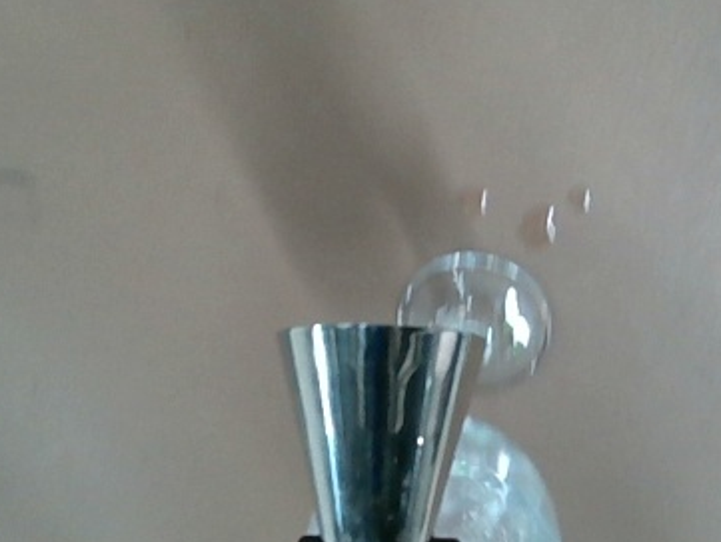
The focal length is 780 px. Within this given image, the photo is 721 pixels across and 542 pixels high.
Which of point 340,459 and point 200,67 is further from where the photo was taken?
point 200,67

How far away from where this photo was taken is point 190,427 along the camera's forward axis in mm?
416

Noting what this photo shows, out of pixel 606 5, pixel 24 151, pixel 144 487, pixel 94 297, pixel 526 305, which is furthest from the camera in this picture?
pixel 144 487

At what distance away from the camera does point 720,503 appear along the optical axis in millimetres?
364

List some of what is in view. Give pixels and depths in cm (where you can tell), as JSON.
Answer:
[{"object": "glass", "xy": [486, 321]}, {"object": "silver measuring cup", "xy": [380, 433], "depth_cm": 13.2}]

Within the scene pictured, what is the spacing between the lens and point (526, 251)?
33.1 centimetres

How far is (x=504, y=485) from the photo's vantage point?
0.809 feet

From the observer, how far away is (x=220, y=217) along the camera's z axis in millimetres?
357

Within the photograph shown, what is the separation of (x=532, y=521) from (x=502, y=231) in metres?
0.132

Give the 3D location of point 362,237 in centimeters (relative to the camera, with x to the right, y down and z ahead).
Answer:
(0.1, -1.5, 34.6)

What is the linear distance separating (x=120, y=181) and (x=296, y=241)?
0.083m

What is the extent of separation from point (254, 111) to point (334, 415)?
0.221 meters

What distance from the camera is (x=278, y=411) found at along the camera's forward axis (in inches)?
15.69

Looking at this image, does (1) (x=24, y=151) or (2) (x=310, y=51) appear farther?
(1) (x=24, y=151)

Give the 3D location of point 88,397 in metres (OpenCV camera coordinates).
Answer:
(-0.144, 0.068, 0.422)

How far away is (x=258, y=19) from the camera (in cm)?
31.5

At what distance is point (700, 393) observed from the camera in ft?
1.119

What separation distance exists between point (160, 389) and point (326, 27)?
0.206 meters
